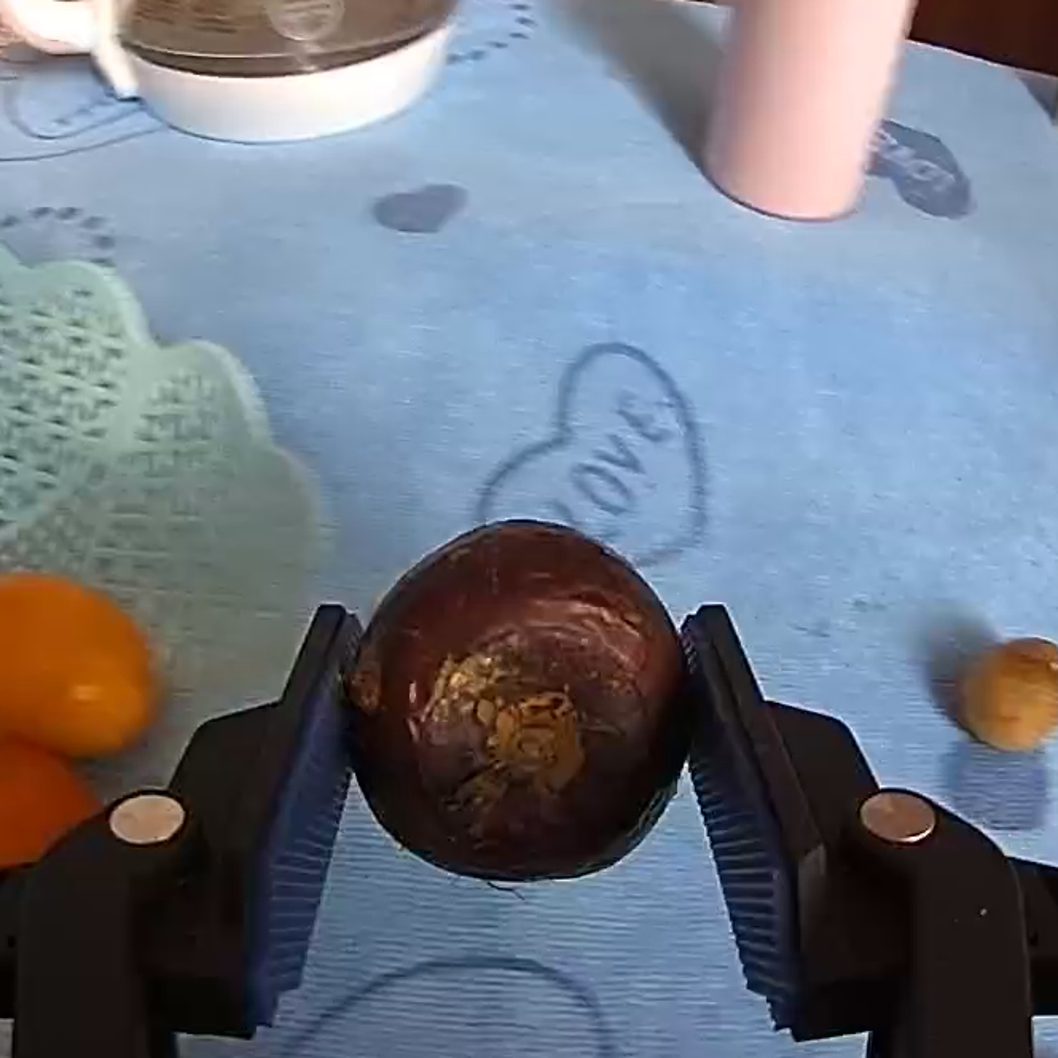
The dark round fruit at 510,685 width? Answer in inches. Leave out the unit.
1.4
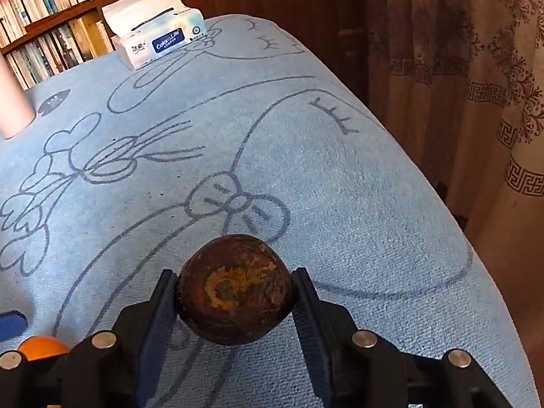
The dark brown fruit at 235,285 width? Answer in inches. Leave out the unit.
1.5
